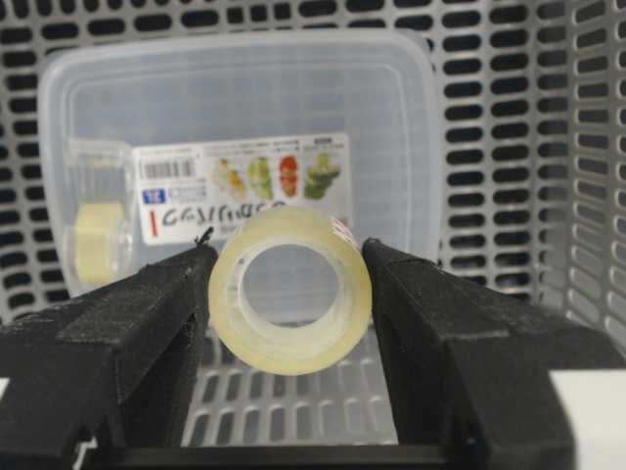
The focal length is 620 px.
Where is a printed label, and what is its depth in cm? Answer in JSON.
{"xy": [264, 180], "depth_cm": 32.7}
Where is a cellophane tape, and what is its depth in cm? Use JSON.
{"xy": [290, 345], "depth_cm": 15.3}
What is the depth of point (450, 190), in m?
0.410
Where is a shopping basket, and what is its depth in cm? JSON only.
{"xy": [548, 147], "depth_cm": 40.1}
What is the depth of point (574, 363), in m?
0.084
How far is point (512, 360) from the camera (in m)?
0.088
